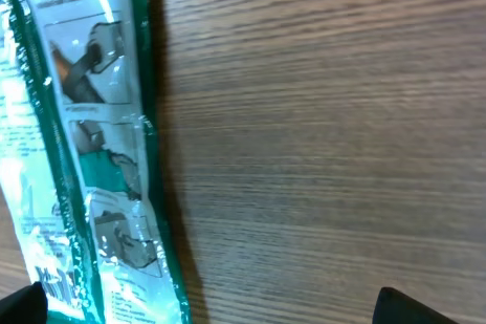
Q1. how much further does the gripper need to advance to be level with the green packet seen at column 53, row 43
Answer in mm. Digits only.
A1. 104

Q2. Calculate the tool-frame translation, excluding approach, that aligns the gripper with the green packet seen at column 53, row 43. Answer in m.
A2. 0.077 to the left / 0.063 up

